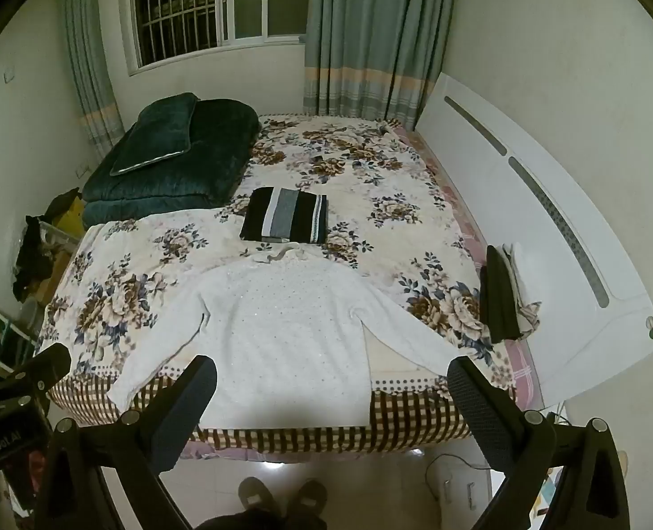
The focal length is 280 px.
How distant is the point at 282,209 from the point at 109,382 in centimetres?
82.9

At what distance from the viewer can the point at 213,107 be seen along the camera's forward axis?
1212 millimetres

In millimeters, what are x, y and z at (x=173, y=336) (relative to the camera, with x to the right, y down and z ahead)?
(-439, 200, 688)

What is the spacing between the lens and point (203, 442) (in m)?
0.553

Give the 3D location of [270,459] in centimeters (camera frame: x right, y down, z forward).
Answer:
(-15.0, 51.7, 59.2)

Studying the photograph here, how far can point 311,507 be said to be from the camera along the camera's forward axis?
2.343 feet

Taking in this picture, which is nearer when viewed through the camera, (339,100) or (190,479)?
(190,479)

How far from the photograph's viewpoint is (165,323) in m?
0.713

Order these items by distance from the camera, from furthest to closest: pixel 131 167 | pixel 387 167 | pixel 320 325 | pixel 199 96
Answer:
pixel 199 96 > pixel 387 167 > pixel 131 167 > pixel 320 325

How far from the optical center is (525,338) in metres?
0.746

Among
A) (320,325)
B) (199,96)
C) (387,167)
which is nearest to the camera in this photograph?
(320,325)

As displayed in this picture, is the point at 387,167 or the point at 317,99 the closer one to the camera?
the point at 387,167

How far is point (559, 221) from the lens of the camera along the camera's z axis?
655mm

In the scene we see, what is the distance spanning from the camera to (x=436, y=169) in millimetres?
1325

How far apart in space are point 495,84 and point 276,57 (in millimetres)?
1332

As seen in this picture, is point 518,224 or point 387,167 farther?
point 387,167

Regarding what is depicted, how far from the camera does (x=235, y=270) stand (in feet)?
2.769

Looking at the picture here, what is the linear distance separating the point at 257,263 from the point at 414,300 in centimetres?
51.2

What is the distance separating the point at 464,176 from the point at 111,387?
1.646 m

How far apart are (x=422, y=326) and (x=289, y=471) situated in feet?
2.520

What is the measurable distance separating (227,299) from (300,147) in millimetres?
876

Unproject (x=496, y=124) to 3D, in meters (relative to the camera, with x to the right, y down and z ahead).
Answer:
(0.752, -0.642, 0.945)

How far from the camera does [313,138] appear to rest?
53.45 inches
